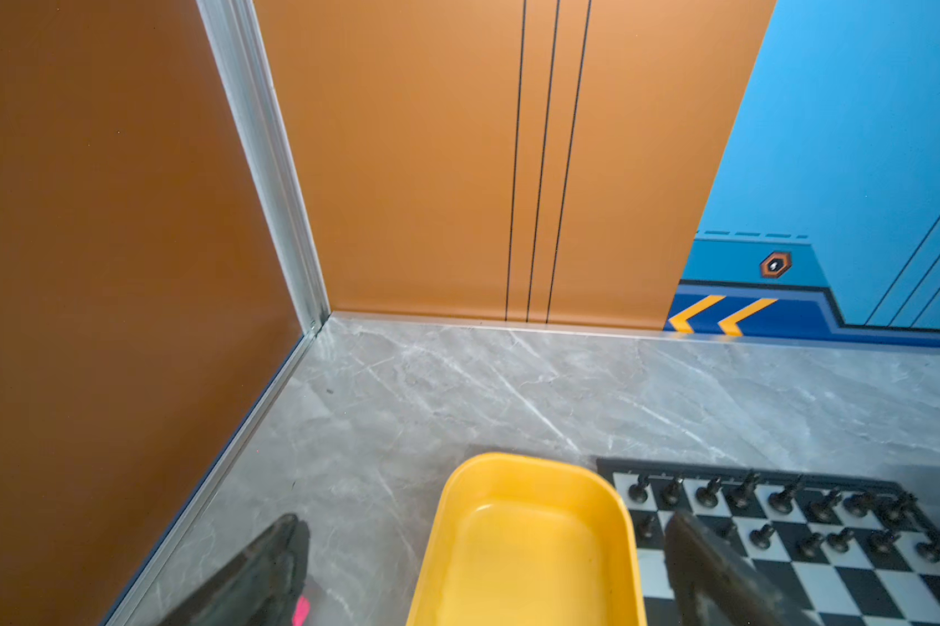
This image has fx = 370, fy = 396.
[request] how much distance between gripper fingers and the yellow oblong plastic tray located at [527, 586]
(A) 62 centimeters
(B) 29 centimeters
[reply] (B) 29 centimeters
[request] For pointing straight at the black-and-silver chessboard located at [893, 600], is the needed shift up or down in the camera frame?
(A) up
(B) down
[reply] (B) down
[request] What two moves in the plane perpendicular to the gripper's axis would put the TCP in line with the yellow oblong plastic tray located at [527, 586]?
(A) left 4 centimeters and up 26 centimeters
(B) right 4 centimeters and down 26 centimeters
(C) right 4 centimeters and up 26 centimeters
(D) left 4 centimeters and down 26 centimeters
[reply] (B) right 4 centimeters and down 26 centimeters
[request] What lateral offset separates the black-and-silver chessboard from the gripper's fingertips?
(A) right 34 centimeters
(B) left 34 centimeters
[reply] (A) right 34 centimeters
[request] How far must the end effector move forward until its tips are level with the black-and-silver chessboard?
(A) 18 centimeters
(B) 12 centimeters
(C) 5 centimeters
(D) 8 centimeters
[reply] (B) 12 centimeters
